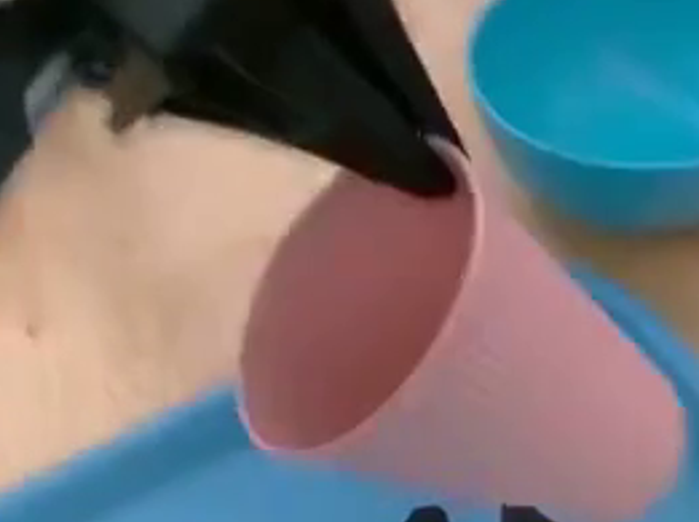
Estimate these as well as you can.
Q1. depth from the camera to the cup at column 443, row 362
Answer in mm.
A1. It's roughly 180 mm from the lens.

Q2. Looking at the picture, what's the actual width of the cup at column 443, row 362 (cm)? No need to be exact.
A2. 7 cm or so.

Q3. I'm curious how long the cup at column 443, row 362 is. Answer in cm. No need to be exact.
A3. It's 12 cm long.

